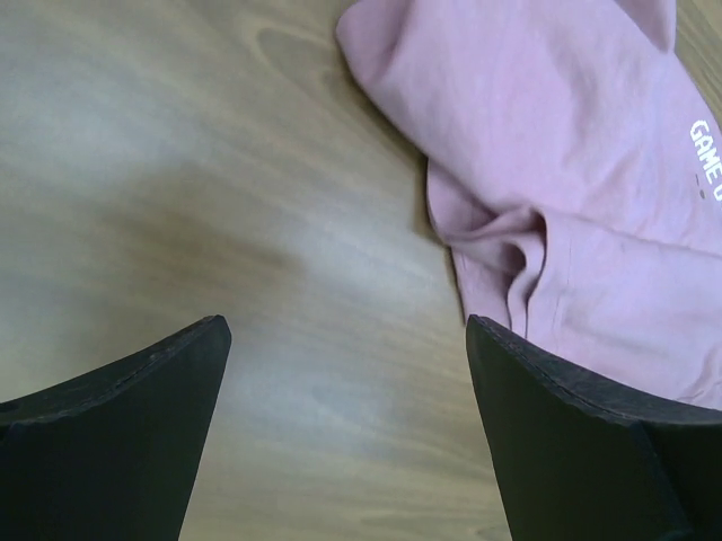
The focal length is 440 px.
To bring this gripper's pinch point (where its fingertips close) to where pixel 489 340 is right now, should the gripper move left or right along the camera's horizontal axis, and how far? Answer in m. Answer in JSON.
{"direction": "right", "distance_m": 0.042}

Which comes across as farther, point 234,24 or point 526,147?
point 526,147

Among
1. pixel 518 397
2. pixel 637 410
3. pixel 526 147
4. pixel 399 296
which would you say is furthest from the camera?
pixel 399 296

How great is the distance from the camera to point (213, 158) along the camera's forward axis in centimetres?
19.5

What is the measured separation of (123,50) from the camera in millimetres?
174

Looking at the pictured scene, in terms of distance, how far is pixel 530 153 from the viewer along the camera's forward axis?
226mm

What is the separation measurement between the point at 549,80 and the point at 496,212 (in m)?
0.07

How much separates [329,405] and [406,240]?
0.10m

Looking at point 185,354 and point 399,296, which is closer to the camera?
point 185,354

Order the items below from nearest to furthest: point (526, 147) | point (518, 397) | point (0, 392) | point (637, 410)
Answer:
point (637, 410), point (518, 397), point (0, 392), point (526, 147)

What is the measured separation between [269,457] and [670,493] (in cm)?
20.6

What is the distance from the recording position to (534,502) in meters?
0.10

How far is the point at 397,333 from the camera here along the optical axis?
0.824 feet

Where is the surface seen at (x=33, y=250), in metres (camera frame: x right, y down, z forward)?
(-0.130, -0.010, 0.172)

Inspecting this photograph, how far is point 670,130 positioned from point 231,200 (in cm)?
30.6

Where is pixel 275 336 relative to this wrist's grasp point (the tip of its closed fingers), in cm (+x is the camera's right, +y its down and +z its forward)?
(-3.8, 1.4, 7.1)

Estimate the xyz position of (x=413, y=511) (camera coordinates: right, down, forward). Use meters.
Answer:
(0.031, 0.149, 0.279)

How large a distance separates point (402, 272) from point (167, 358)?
0.516 ft

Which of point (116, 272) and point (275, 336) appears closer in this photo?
point (116, 272)

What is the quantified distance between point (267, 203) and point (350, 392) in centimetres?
11.2

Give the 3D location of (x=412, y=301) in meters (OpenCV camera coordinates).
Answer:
(0.027, 0.014, 0.252)

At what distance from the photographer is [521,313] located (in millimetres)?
273

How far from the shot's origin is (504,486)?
0.377 feet

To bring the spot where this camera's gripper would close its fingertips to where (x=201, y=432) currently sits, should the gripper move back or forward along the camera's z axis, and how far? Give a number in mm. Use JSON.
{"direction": "back", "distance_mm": 22}

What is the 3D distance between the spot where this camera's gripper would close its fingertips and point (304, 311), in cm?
7.9

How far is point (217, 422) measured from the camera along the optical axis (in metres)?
0.21

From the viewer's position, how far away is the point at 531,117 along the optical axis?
0.22 metres
